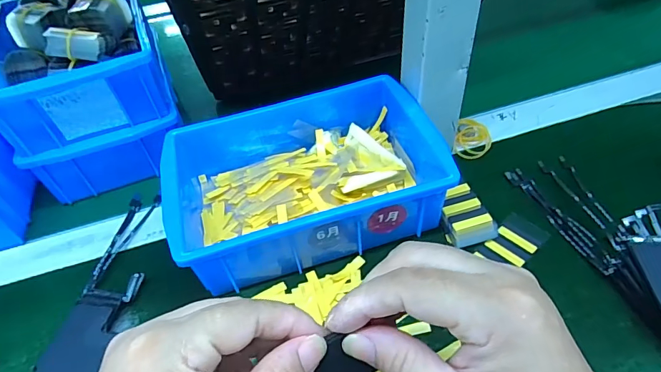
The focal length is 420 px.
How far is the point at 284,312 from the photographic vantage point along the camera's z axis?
179 millimetres

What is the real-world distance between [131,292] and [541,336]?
0.891ft

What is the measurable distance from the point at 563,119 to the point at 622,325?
21.8cm

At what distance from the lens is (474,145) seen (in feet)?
1.30

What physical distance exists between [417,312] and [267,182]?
8.49 inches

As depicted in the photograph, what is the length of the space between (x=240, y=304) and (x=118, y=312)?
177mm

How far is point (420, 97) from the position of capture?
33.6 cm

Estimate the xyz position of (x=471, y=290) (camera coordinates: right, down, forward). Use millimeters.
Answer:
(51, 37, 152)

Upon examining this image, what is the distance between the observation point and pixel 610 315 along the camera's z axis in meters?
0.28

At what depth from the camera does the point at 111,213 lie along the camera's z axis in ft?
1.25

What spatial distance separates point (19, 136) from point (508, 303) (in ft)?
1.19

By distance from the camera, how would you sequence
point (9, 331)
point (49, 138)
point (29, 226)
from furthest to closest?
point (29, 226) → point (49, 138) → point (9, 331)

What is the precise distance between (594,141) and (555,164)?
0.218ft

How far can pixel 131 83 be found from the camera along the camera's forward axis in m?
0.34

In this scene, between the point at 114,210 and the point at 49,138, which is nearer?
the point at 49,138

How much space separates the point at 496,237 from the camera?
0.32 metres

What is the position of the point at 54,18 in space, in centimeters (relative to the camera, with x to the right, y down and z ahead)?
(-23.8, -14.5, 36.6)

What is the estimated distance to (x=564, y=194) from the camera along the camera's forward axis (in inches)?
13.40

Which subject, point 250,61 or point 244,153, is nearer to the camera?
point 244,153

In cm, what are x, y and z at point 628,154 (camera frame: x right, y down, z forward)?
(26.8, -2.9, 38.1)

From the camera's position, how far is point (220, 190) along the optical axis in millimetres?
352

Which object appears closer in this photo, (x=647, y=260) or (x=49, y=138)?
(x=647, y=260)

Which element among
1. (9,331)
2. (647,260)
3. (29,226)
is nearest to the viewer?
(647,260)
